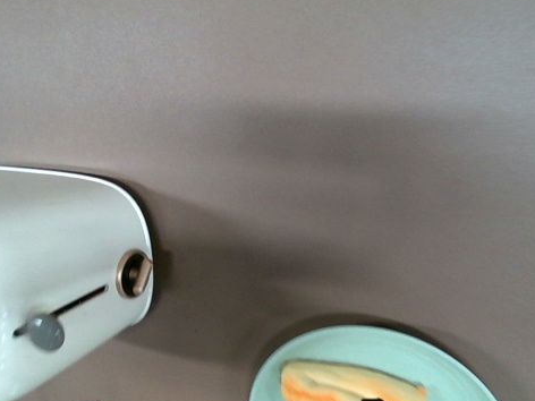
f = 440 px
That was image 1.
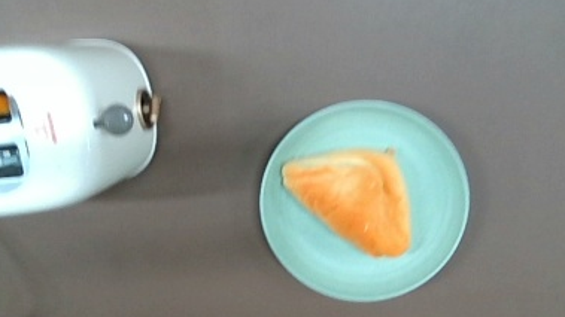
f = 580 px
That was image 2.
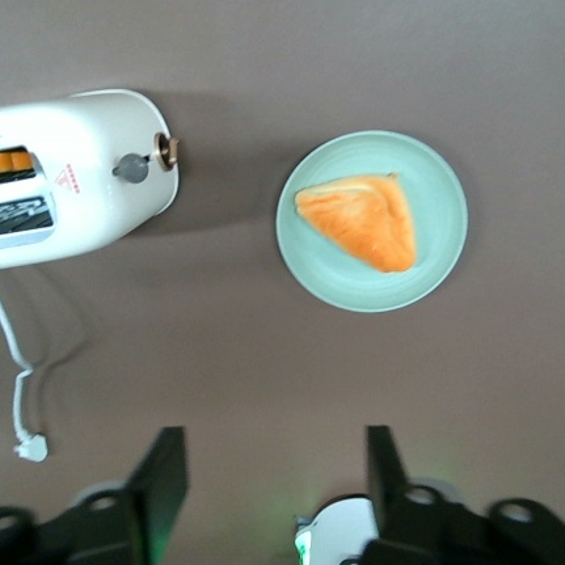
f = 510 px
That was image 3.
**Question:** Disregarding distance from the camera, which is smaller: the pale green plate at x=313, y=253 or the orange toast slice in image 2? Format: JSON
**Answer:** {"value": "orange toast slice"}

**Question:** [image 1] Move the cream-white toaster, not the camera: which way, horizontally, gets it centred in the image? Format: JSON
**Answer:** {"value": "right"}

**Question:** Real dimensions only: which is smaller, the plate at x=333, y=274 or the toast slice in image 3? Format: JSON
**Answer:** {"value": "toast slice"}

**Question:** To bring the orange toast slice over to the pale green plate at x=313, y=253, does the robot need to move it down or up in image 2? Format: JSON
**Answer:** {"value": "down"}

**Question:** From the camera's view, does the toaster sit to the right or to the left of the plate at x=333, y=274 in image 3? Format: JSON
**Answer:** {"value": "left"}

